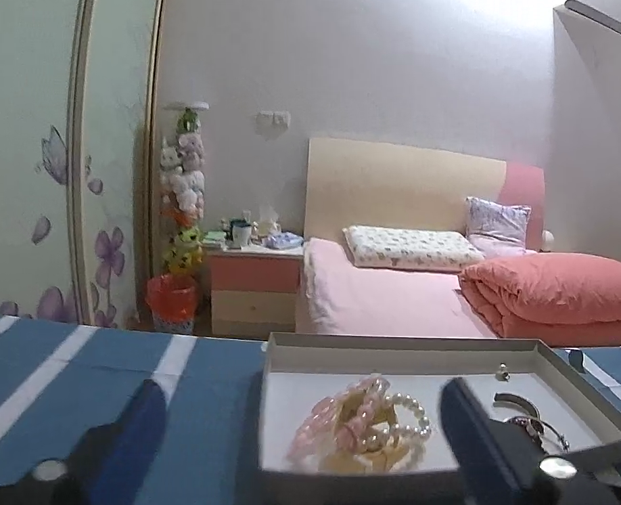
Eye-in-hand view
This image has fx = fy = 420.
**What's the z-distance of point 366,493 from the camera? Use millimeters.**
236mm

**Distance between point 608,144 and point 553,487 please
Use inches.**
125.4in

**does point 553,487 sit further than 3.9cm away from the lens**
yes

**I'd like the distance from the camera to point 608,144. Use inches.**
91.9in

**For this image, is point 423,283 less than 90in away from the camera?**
yes

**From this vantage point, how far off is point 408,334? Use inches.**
49.4in

